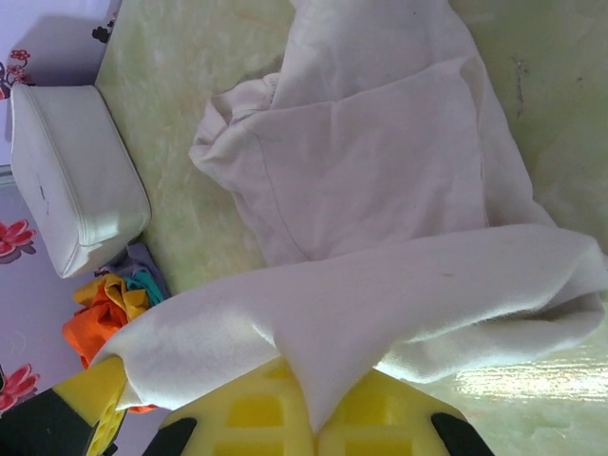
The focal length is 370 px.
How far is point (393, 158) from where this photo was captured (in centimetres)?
22.2

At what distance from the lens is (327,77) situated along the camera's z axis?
234mm

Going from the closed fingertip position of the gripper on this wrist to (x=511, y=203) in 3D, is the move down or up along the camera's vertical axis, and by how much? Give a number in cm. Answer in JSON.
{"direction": "up", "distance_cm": 4.9}

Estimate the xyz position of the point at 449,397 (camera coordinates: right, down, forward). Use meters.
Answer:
(0.100, 0.118, 0.257)

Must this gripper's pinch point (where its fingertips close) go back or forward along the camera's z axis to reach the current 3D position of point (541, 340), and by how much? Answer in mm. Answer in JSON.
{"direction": "forward", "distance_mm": 73}

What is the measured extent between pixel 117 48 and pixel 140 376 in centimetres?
40.8

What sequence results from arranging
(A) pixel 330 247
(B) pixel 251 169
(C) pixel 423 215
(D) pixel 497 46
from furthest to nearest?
(B) pixel 251 169 > (A) pixel 330 247 > (C) pixel 423 215 > (D) pixel 497 46

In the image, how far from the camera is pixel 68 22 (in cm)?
44.5

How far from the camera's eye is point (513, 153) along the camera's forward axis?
180 mm

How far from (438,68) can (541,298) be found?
0.125 metres

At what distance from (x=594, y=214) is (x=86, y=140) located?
537 millimetres

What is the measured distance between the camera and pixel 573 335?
0.547 feet

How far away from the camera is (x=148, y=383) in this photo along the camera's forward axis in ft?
0.665

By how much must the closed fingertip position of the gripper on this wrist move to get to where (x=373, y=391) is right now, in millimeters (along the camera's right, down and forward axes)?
(11, -5, -22)

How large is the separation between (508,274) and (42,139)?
53.4 cm

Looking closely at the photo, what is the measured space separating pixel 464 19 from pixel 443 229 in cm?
10.8

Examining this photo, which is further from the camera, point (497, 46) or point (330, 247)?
point (330, 247)

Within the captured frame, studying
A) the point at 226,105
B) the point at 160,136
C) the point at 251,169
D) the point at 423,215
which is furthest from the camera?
the point at 160,136

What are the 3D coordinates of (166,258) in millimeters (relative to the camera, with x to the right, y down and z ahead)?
(-197, 43, 520)

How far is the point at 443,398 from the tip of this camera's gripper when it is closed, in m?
0.211

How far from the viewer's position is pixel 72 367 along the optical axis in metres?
0.705

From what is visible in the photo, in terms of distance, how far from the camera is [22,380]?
2.154 feet

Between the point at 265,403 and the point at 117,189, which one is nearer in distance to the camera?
the point at 265,403

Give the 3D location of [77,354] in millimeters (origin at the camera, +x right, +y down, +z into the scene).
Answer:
(-448, 246, 715)

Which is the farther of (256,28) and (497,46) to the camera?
(256,28)

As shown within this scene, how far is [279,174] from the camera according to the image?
288 millimetres

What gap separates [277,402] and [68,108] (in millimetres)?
550
